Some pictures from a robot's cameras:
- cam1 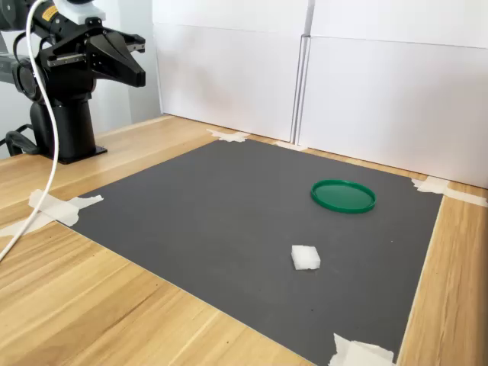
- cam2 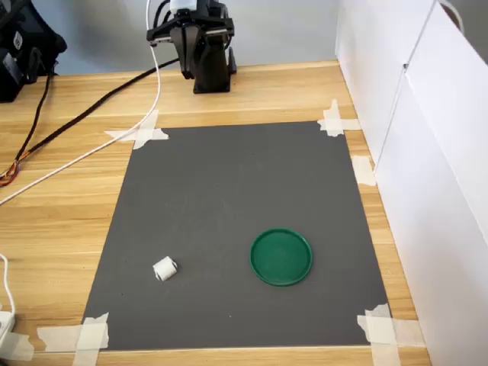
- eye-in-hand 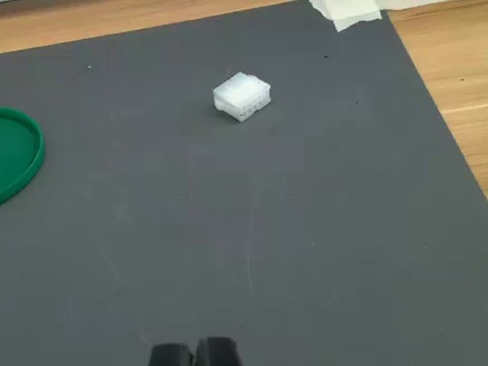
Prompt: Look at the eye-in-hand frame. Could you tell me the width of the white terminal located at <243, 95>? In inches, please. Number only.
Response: 1.2

